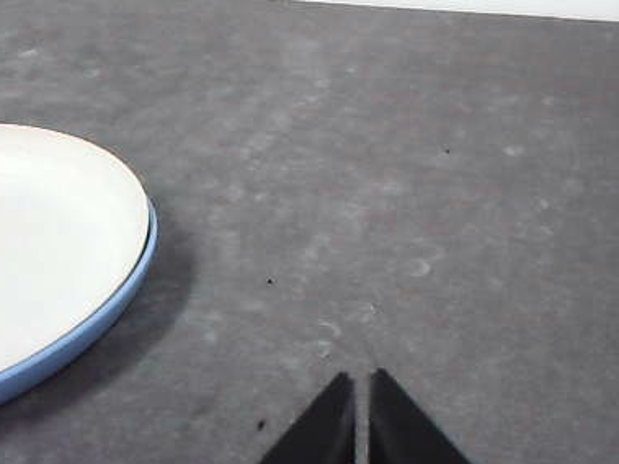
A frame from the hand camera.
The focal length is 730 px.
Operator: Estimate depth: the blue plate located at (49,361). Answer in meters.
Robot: approximately 0.283 meters
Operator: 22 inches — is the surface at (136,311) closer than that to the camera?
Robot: yes
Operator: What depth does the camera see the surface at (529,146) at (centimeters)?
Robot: approximately 45.6 centimeters
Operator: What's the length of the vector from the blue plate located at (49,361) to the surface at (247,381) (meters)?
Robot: approximately 0.073 meters
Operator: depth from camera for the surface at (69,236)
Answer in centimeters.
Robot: approximately 37.0 centimeters
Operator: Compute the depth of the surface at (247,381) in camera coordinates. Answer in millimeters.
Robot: approximately 292 millimeters
